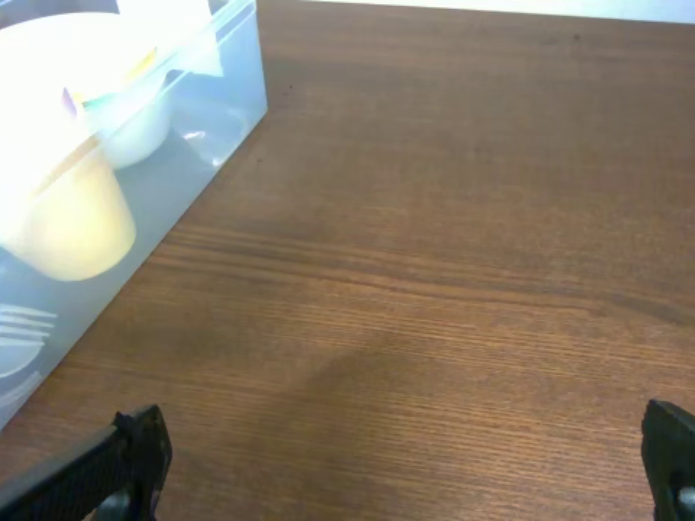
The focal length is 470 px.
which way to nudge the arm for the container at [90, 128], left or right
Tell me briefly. From the hand's current position, the container at [90, 128] is to the left.
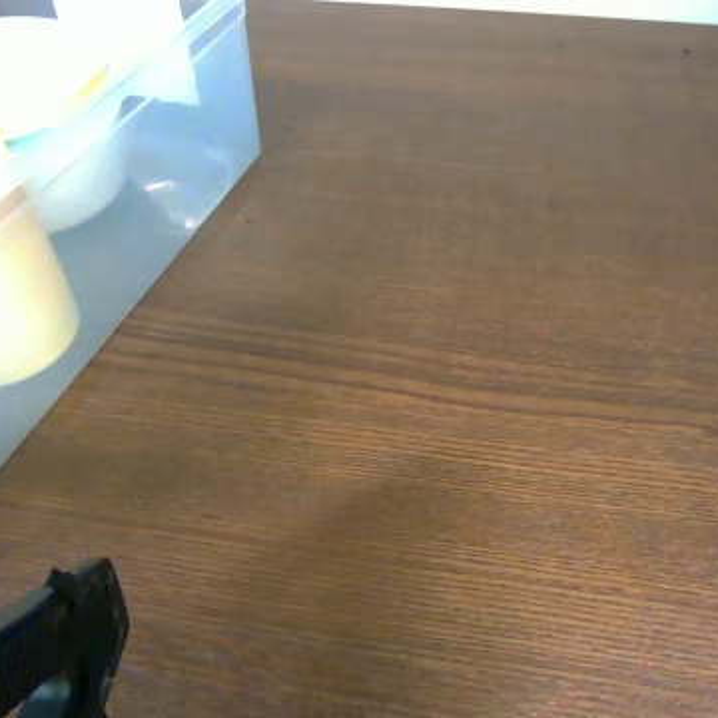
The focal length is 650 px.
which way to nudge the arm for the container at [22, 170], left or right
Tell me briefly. From the hand's current position, the container at [22, 170] is to the left.
